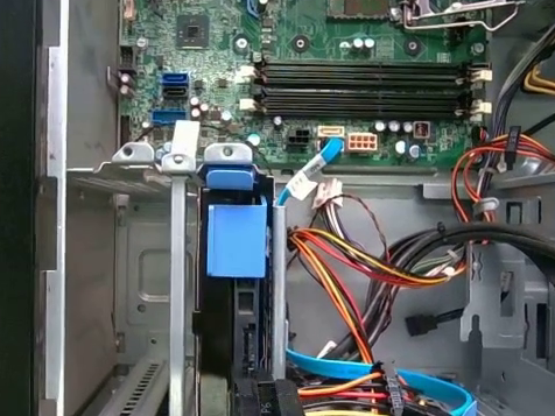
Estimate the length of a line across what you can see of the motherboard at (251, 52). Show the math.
Actual span ~ 24.1 cm
Endpoints: (120, 52), (485, 52)
Span in the image = 485 - 120 = 365 px
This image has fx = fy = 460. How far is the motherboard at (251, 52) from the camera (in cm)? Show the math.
Distance from the camera = focal length * actual span / span in the image = 460 * 24.1 / 365 = 30.4 cm
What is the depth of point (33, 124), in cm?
15.1
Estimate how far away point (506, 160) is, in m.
0.269
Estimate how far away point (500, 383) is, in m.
0.288
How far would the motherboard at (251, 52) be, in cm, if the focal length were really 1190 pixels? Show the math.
Distance from the camera = focal length * actual span / span in the image = 1190 * 24.1 / 365 = 78.6 cm
